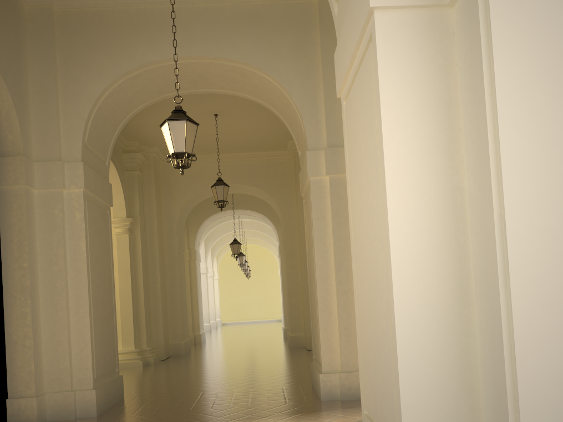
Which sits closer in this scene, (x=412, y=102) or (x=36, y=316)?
(x=412, y=102)

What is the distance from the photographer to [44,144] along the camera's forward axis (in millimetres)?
7826

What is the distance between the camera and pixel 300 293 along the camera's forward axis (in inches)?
632

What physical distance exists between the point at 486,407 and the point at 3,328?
6.71 metres

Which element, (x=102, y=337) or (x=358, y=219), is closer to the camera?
(x=358, y=219)

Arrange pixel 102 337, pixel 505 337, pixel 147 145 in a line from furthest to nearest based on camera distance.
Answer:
1. pixel 147 145
2. pixel 102 337
3. pixel 505 337

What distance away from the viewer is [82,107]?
26.5 feet

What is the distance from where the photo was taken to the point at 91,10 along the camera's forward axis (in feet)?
27.4

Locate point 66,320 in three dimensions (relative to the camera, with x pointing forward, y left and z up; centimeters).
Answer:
(733, 331, -167)

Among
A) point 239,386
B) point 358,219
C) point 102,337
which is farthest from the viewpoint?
point 239,386

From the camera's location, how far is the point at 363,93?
399 cm

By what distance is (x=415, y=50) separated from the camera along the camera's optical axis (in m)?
3.54

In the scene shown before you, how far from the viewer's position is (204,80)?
9117mm

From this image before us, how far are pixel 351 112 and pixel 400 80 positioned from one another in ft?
3.26

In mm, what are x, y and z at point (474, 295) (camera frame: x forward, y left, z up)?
(3232, -1305, -566)

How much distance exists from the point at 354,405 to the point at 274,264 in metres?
36.0

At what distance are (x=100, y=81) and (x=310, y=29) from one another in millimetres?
3473

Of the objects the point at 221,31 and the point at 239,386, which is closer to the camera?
the point at 221,31

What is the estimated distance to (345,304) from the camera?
7543mm

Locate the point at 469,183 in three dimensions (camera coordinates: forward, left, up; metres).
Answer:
(3.32, -1.26, 0.18)

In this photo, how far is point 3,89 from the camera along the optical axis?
23.7ft

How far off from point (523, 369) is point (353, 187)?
7.24 ft

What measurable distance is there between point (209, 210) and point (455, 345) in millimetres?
18341
